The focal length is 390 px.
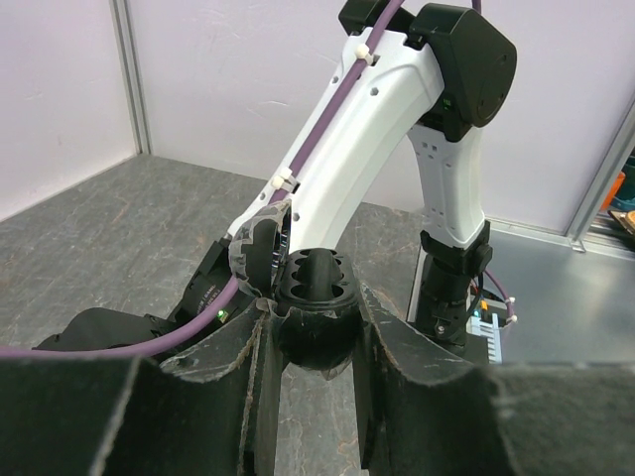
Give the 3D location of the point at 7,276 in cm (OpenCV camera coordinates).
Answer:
(-45.9, 5.3, 55.9)

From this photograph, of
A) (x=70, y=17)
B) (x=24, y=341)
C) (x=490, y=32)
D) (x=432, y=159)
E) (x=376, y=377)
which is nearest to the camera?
(x=376, y=377)

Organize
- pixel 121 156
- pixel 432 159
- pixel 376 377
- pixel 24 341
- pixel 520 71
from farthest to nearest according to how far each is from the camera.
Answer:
1. pixel 121 156
2. pixel 520 71
3. pixel 24 341
4. pixel 432 159
5. pixel 376 377

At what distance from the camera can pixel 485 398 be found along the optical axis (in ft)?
0.120

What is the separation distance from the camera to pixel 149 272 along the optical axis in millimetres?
595

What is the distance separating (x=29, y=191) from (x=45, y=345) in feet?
2.280

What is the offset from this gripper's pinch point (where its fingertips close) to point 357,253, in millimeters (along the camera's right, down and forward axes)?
(62, 5, 536)

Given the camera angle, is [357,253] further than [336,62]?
No

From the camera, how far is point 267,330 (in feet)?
0.319

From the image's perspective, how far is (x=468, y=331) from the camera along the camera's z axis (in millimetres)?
548

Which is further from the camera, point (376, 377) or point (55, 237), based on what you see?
point (55, 237)

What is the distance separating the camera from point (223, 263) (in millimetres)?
263

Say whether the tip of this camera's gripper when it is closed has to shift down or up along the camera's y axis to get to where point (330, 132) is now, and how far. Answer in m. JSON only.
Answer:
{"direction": "up", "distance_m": 0.087}

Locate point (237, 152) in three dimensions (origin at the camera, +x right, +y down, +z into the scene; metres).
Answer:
(-0.204, -0.209, 0.927)

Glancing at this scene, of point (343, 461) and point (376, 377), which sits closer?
point (376, 377)

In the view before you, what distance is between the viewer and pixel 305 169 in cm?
25.0

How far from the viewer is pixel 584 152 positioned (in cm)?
71.0

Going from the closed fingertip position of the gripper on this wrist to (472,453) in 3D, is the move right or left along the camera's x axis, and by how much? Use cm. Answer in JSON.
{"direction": "right", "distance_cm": 1.7}

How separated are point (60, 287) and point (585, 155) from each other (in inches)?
35.66

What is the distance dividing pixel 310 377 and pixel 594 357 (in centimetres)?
39.2

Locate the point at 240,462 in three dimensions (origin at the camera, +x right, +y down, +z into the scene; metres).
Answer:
(-0.014, 0.038, 0.067)

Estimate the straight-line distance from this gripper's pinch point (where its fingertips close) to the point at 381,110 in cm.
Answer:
14.5

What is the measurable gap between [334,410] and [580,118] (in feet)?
2.142

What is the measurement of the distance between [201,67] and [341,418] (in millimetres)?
770

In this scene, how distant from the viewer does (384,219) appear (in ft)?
2.600

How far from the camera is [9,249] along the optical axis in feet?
1.994

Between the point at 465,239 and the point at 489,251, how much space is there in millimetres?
67
